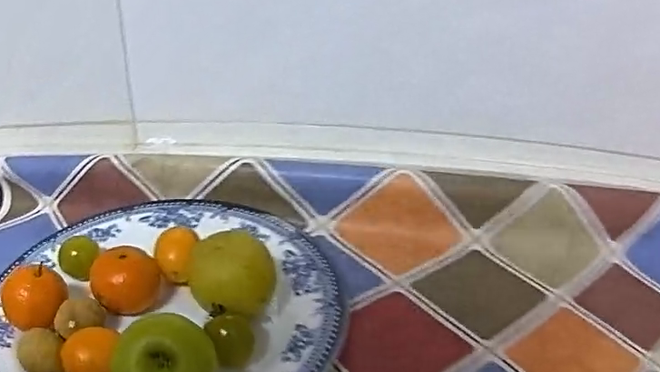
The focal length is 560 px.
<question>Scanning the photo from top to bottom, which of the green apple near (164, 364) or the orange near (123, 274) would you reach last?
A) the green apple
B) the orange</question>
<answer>A</answer>
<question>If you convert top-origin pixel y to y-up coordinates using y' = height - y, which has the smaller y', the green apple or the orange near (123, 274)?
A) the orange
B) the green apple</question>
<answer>B</answer>
